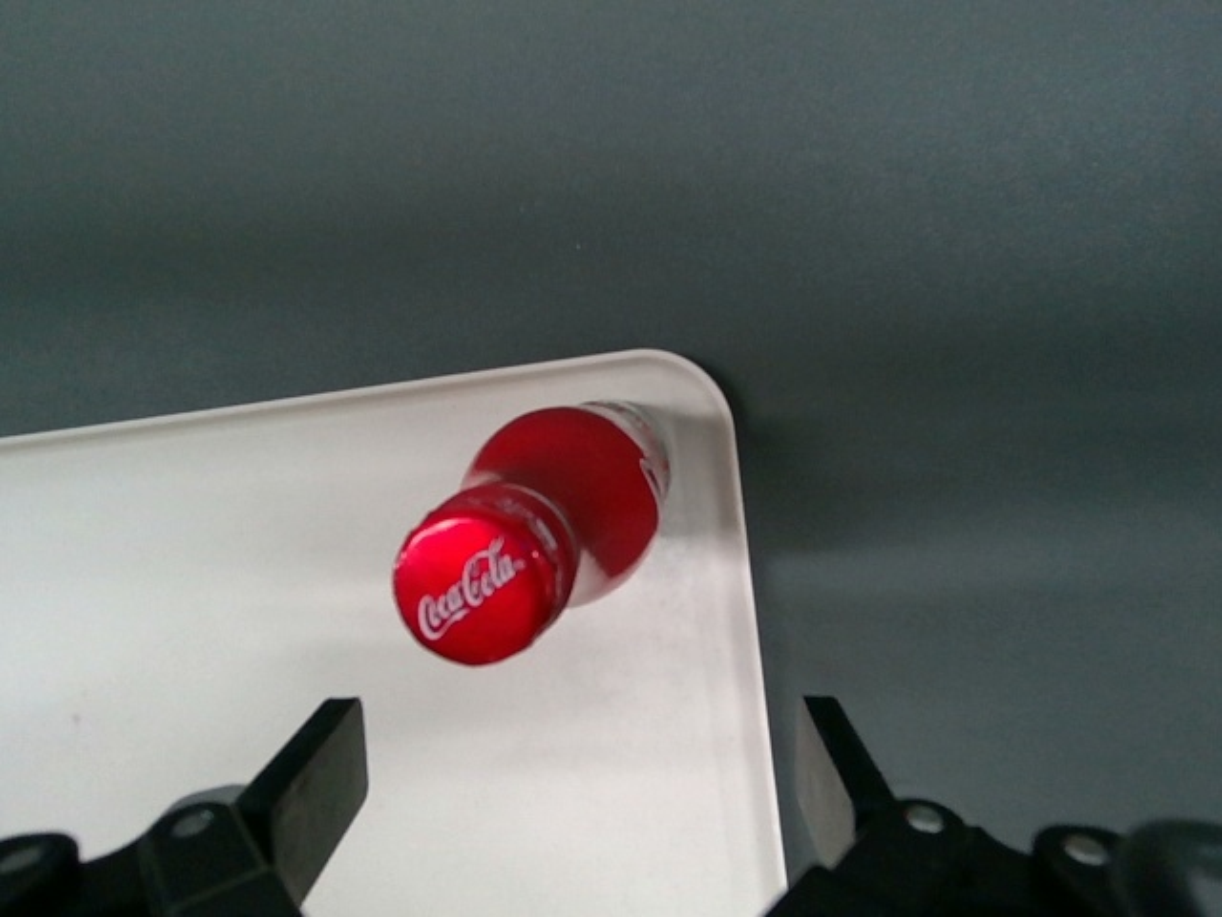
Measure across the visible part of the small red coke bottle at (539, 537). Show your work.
True size ≈ 5.1 cm
Edges: (480, 449), (583, 603)
Size in pixels = √((583 - 480)² + (603 - 449)²) = 185 px
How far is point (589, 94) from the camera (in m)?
0.291
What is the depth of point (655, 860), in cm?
31.4
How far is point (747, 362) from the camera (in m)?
0.295
